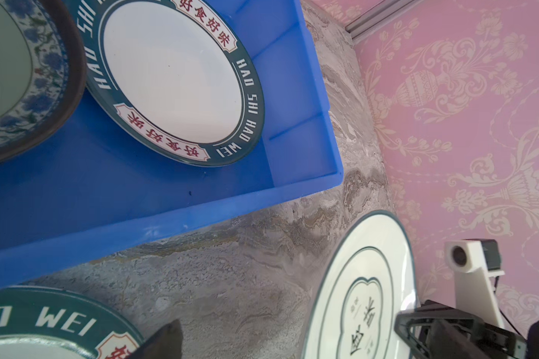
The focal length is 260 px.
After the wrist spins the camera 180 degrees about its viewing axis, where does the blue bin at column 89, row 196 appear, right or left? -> Right
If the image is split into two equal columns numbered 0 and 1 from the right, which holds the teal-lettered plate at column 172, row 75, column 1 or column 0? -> Column 1
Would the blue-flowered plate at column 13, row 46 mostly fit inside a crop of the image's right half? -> No
